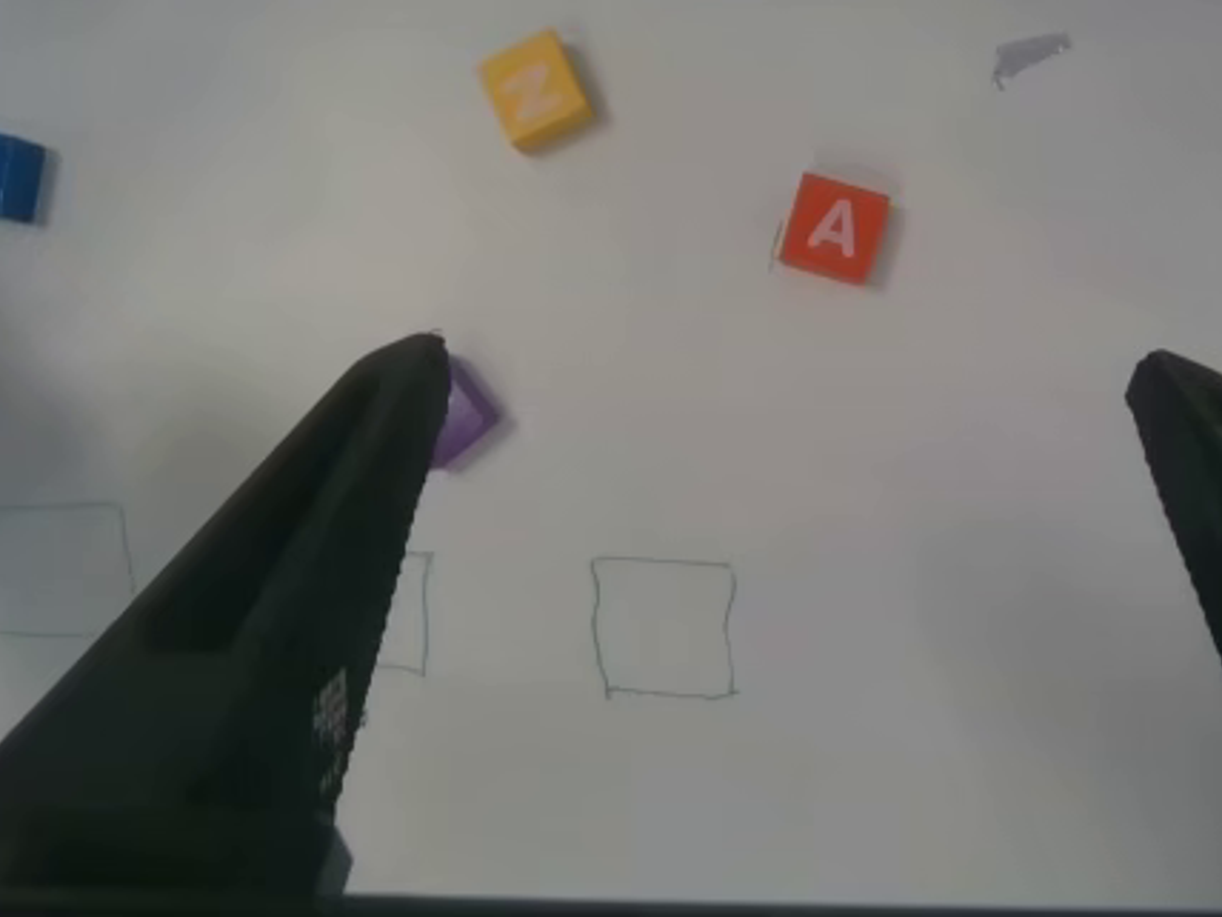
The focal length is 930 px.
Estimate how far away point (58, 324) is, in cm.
34.1
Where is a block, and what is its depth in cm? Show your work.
Position in the image: (529, 78)
Edge pixels: (513, 46), (557, 136)
Size in the image = sqrt((557 - 513)^2 + (136 - 46)^2) = 100 px
Actual size: about 3.3 cm
Distance = focal length * actual size / size in the image = 930 * 3.3 / 100 = 30.7 cm
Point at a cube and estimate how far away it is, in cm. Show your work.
Position in the image: (832, 227)
Edge pixels: (792, 217), (880, 242)
Size in the image = sqrt((880 - 792)^2 + (242 - 217)^2) = 91 px
Actual size: about 3.0 cm
Distance = focal length * actual size / size in the image = 930 * 3.0 / 91 = 30.7 cm
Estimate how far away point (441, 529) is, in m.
0.33
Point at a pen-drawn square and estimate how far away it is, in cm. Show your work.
Position in the image: (660, 598)
Edge pixels: (663, 561), (663, 695)
Size in the image = 695 - 561 = 134 px
Actual size: about 4.7 cm
Distance = focal length * actual size / size in the image = 930 * 4.7 / 134 = 32.6 cm
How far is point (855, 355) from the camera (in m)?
0.32
